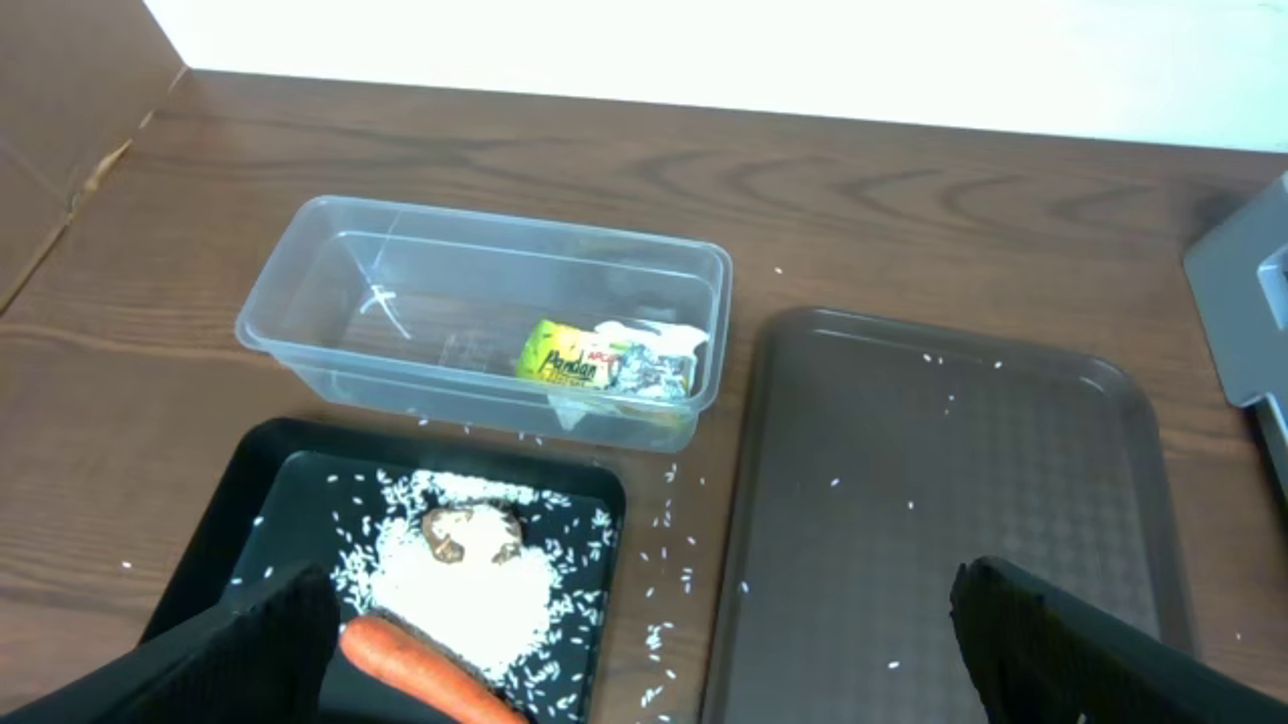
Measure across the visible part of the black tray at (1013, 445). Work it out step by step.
True size ≈ 31.1 cm
Edges: (733, 516), (1170, 516)
Size in pixels = 1170 - 733 = 437 px
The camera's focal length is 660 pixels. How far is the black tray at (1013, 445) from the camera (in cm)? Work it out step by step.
Distance from the camera = focal length × true size / size in pixels = 660 × 31.1 / 437 = 47.0 cm
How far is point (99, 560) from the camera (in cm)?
44.4
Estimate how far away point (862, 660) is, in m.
0.414
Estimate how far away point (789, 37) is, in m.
0.604
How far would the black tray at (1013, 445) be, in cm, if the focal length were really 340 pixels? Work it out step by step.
Distance from the camera = focal length × true size / size in pixels = 340 × 31.1 / 437 = 24.2 cm
